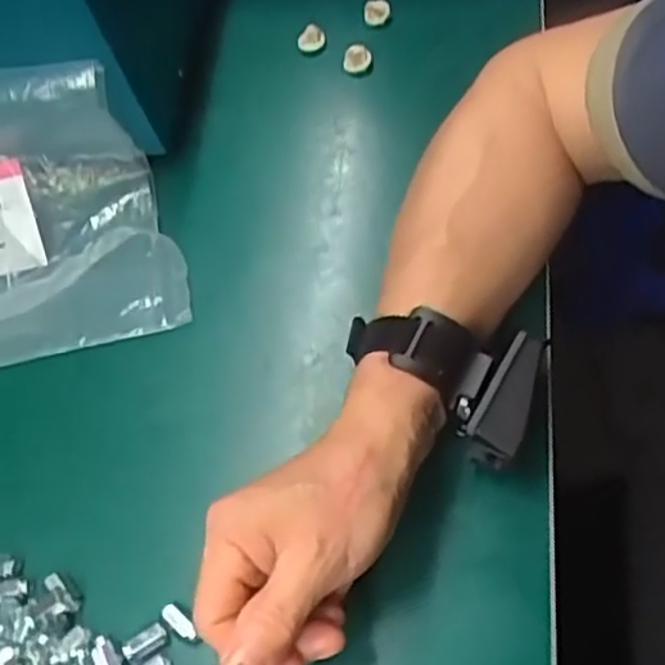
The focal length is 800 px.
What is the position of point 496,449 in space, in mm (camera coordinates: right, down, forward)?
(80, 57, 394)

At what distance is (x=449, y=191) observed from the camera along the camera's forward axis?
42.5 centimetres

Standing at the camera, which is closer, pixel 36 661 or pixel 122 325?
pixel 36 661

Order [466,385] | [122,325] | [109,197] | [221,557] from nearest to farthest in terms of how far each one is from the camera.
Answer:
[221,557]
[466,385]
[122,325]
[109,197]

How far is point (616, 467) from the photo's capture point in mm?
1108

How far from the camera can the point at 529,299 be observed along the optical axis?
0.459 metres

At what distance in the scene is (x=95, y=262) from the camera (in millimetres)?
510

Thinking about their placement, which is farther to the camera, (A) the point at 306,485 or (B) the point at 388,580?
(B) the point at 388,580

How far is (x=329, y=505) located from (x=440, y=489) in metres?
0.087

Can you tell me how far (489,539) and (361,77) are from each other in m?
0.332

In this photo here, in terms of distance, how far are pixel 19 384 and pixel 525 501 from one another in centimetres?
30.5

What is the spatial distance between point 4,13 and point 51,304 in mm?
173

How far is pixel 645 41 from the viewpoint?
0.364 meters

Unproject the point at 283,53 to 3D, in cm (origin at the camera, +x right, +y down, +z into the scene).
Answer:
(-3.6, -20.3, 58.1)

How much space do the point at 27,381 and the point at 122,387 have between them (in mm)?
58

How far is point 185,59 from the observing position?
88.4 centimetres

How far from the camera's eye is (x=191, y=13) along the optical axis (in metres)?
0.813

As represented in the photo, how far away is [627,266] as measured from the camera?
3.217 ft

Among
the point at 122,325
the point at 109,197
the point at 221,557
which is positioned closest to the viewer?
the point at 221,557

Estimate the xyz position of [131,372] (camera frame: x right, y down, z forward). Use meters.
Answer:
(-0.122, 0.024, 0.491)

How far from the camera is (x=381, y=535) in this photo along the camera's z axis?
364mm

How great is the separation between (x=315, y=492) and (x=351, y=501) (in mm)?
17

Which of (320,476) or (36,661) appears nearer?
(320,476)
